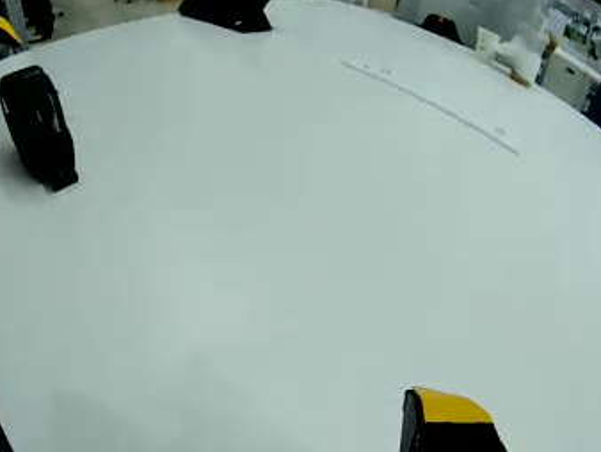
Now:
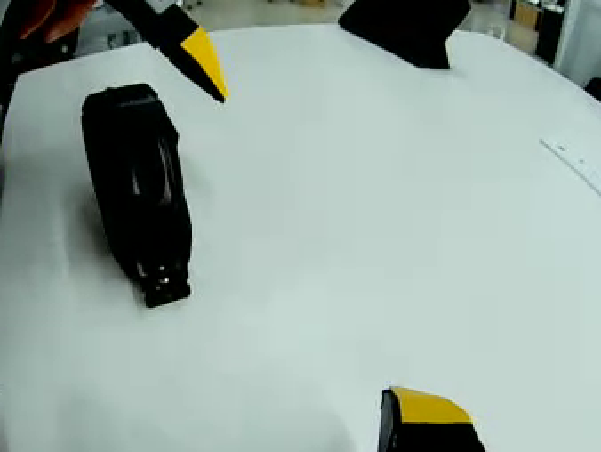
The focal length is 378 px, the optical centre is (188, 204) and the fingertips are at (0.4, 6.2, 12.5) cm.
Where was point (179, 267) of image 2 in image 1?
[71, 166]
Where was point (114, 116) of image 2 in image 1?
[27, 78]
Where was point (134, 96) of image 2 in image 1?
[29, 71]
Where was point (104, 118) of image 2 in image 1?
[15, 84]
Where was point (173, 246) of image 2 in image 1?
[64, 156]
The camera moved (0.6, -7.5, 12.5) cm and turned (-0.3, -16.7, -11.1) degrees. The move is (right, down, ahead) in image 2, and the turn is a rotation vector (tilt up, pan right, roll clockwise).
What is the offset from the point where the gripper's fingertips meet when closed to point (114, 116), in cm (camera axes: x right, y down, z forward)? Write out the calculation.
In image 1: (27, 78)
Lens distortion: too large to triangulate
Estimated depth ≈ 17.7 cm
Right of the camera ≈ -3.6 cm
Down from the camera ≈ -4.3 cm
From the fingertips = (right, down, depth) − fingertips = (-3.6, -4.3, 17.7) − (0.4, 6.2, 12.5) = (-4.0, -10.5, 5.2) cm
Would closing now pinch that exact spot? no
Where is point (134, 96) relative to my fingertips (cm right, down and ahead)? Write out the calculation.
In image 1: (29, 71)
Lens distortion: too large to triangulate
Estimated depth ≈ 18.4 cm
Right of the camera ≈ -2.7 cm
Down from the camera ≈ -5.4 cm
From the fingertips = (right, down, depth) − fingertips = (-2.7, -5.4, 18.4) − (0.4, 6.2, 12.5) = (-3.1, -11.6, 5.9) cm
Would closing now pinch that exact spot? no
